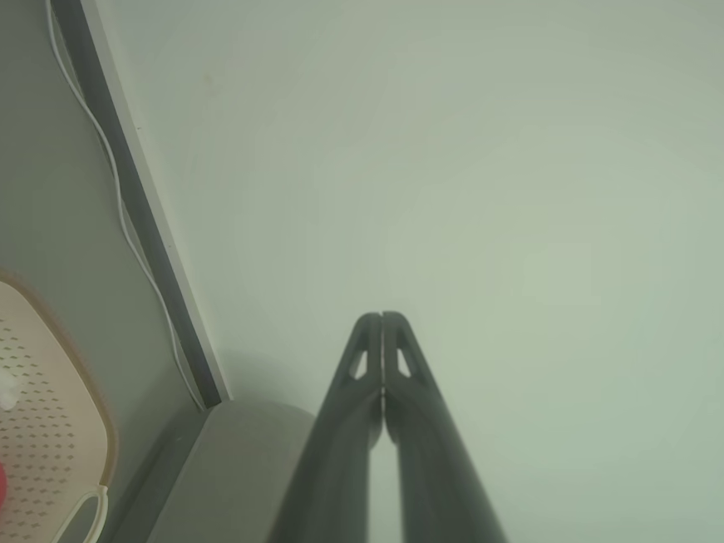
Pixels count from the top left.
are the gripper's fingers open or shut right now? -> the gripper is closed, with its fingertips together.
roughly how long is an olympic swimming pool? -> 50 metres
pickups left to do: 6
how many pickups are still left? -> there are 6 pickups left.
How far away from the viewer does pixel [8, 216] sit (mm)? -> Looks like 537 millimetres.
Kindly provide the distance between pixel [19, 476] and the basket located at [76, 410]. (in mm) -> Approximately 101 millimetres.
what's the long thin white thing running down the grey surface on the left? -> a white cable
Estimate the distance between the camera and pixel [430, 81]. (in mm) -> Approximately 622 millimetres.
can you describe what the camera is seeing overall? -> the gripper is pointing at a big, plain pale wall or panel with a dark strip along its left side. on the left there's a cream container with small holes and a white cord, and a rounded grey object sits near the bottom.
Please determine whether pixel [387, 244] is closer to the camera than the basket located at [76, 410]. -> nope
